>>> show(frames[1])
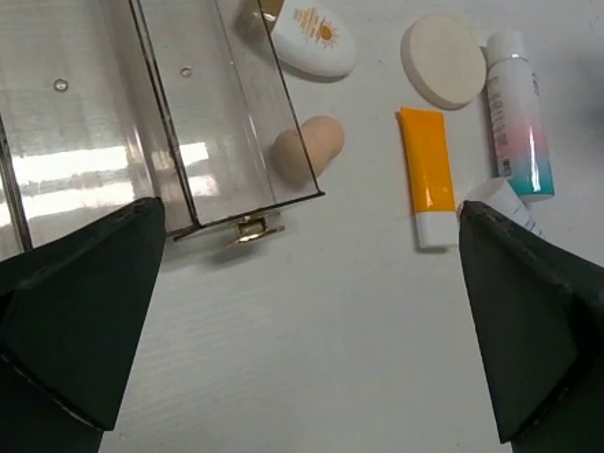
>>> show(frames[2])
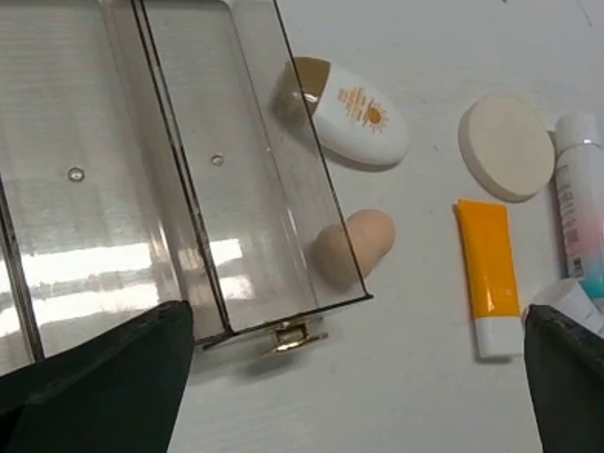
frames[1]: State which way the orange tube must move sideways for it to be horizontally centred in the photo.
left
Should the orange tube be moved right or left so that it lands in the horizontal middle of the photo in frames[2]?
left
